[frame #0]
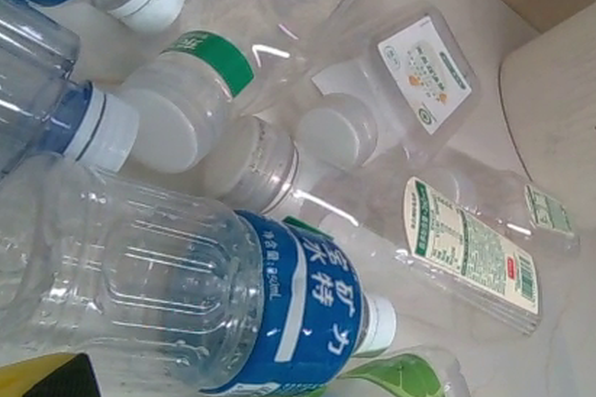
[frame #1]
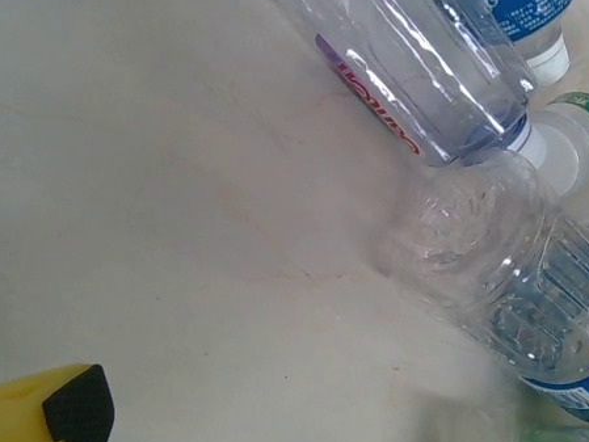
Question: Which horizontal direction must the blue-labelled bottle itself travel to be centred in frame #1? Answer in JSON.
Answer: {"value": "left"}

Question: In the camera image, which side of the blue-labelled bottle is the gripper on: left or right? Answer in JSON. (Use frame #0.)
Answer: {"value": "right"}

